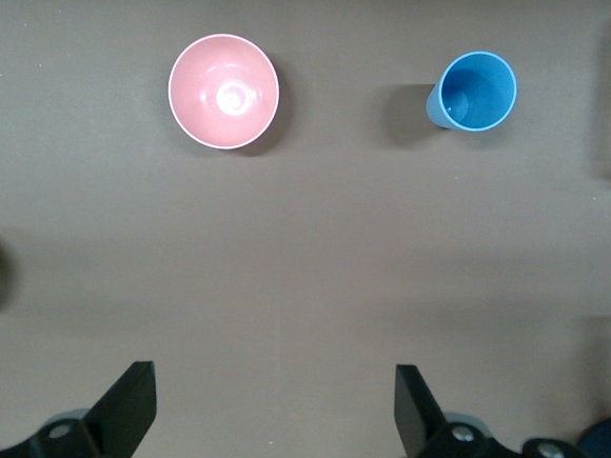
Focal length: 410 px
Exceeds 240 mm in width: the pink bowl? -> no
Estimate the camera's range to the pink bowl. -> about 536 mm
